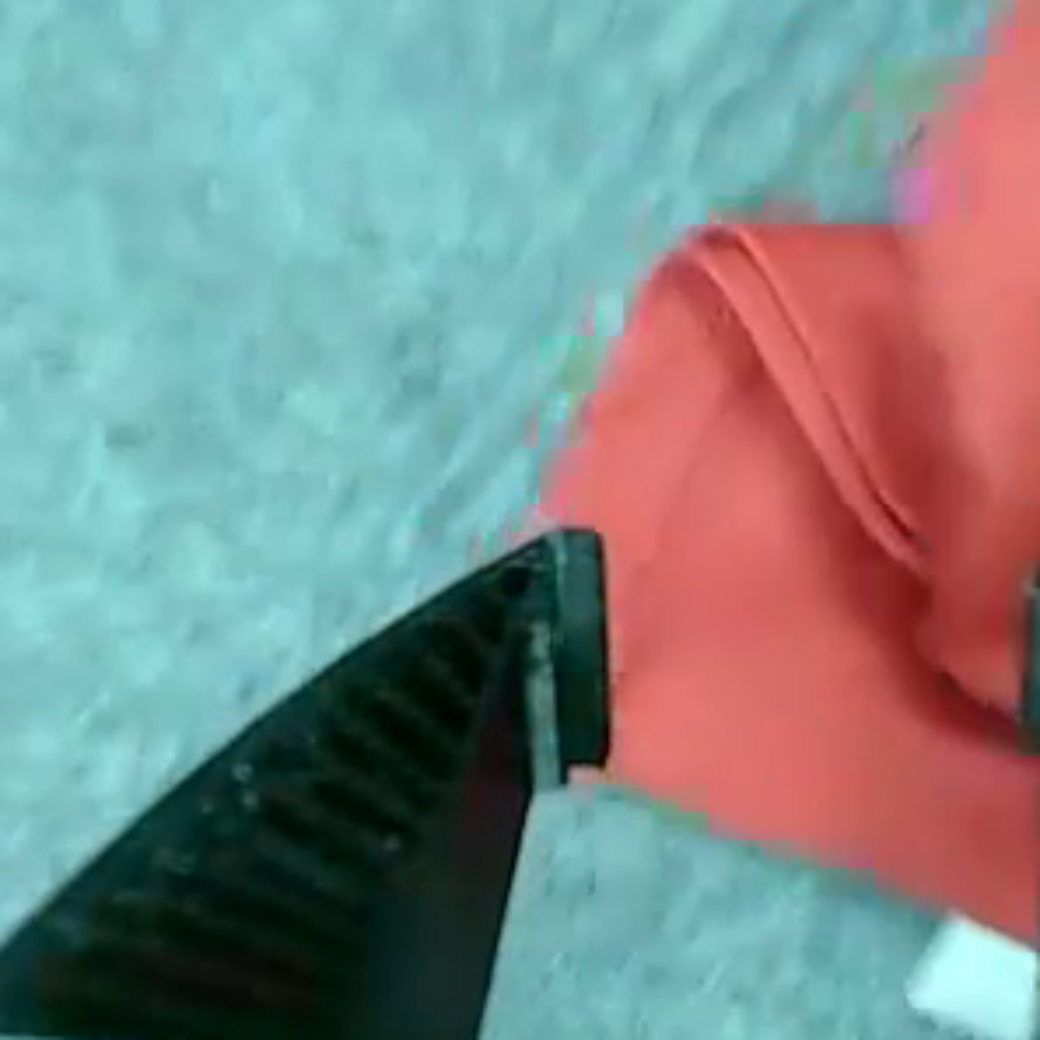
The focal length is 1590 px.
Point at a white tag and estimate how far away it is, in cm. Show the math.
Position in the image: (985, 989)
Edge pixels: (959, 1032), (999, 935)
Apparent size = √((999 - 959)² + (1032 - 935)²) = 105 px
Actual size ≈ 1.3 cm
Distance from the camera = focal length × actual size / apparent size = 1590 × 1.3 / 105 = 19.7 cm
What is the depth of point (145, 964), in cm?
8.3
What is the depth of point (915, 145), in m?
0.192
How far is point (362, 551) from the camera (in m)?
0.192
